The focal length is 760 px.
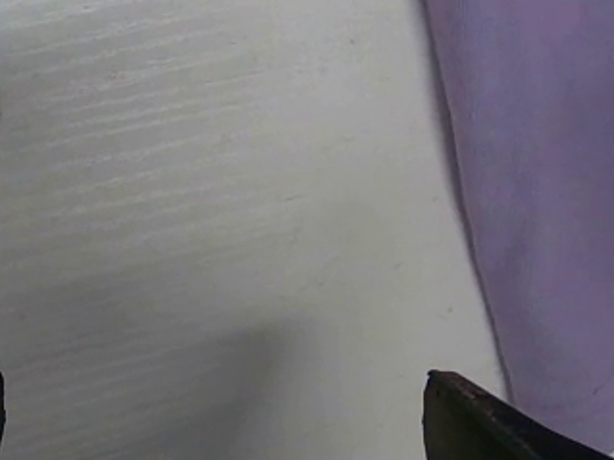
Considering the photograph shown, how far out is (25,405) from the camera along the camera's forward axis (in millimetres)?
175

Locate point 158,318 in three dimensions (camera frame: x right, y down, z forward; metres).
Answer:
(-0.037, 0.022, 0.184)

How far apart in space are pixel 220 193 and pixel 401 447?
106mm

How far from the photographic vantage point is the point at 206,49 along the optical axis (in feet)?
0.554

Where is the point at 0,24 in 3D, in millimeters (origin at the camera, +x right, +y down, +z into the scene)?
(-61, -41, 149)

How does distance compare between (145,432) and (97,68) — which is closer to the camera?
(97,68)

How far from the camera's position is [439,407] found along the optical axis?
0.138 m

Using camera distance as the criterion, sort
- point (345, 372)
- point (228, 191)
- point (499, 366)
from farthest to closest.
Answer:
1. point (499, 366)
2. point (345, 372)
3. point (228, 191)

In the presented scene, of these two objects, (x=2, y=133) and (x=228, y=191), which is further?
(x=228, y=191)

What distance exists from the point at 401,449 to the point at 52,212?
13.3cm

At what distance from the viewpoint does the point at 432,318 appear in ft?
0.731

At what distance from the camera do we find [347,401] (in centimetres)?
21.9

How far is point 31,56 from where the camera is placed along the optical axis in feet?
0.502

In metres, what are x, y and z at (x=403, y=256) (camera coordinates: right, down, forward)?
(0.026, 0.008, 0.211)

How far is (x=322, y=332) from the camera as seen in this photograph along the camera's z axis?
207 mm

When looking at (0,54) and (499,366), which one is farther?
(499,366)

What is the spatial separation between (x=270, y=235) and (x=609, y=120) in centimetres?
10.6

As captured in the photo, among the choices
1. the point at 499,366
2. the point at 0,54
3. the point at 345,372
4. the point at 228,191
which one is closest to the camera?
the point at 0,54

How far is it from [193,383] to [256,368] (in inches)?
0.71

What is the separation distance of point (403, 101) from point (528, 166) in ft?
0.155

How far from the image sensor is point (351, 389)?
0.716 feet

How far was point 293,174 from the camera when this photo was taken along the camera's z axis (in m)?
0.188

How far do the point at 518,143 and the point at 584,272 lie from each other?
0.054 m
